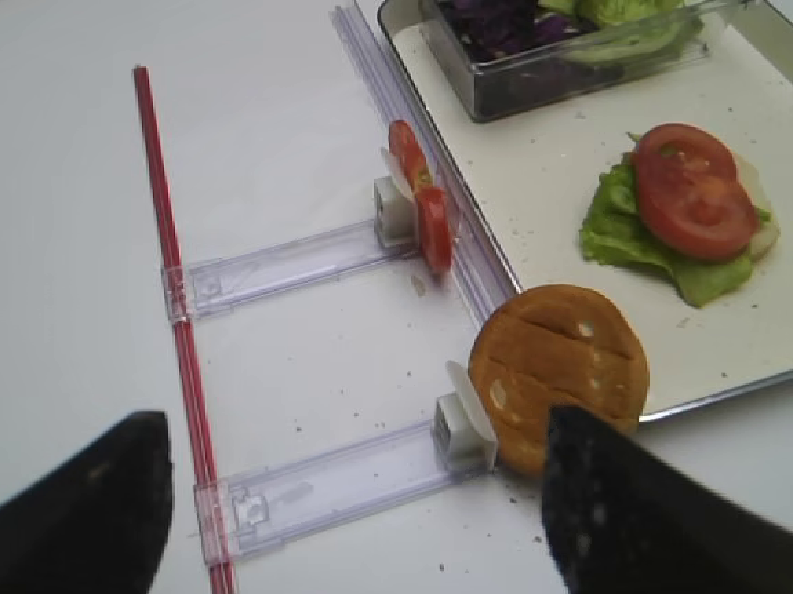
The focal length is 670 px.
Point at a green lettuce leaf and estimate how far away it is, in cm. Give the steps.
Location: (614, 234)
Edges: (595, 197), (716, 297)
Size in pixels = √((716 - 595)² + (297 - 197)²) = 157 px
Physical size ≈ 8.3 cm
Depth = focal length × physical size / size in pixels = 670 × 8.3 / 157 = 35.4 cm
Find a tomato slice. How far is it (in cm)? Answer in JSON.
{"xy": [693, 203], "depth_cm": 36.2}
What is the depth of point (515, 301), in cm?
32.9
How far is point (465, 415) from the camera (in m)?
0.30
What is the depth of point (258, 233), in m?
0.43
